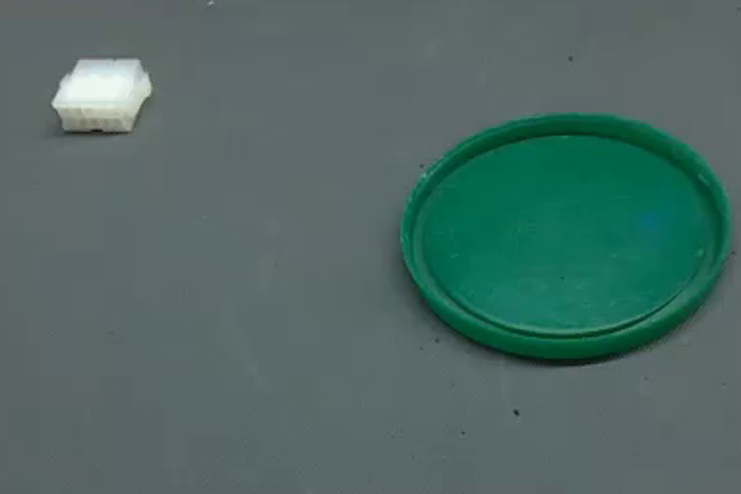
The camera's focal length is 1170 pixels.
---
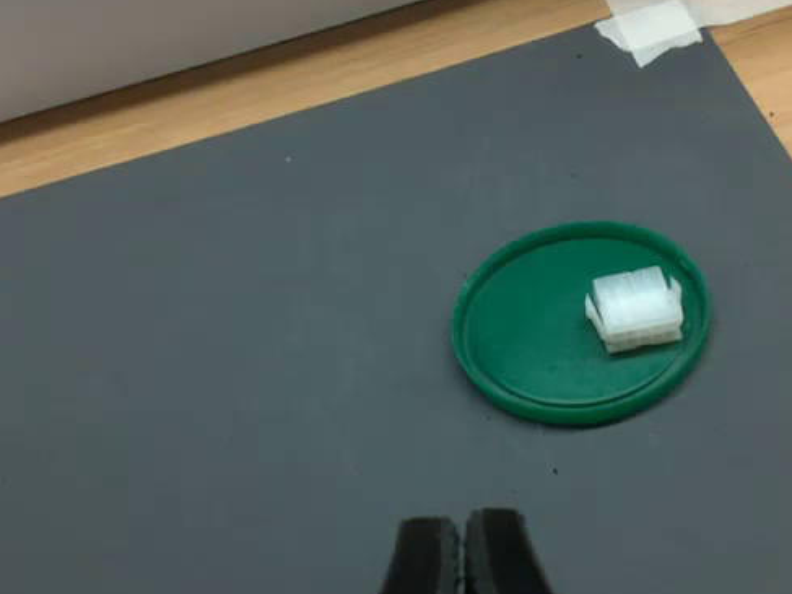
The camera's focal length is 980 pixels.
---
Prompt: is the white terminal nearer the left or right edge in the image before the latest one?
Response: Left.

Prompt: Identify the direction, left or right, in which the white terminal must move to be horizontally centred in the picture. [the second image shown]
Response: Left.

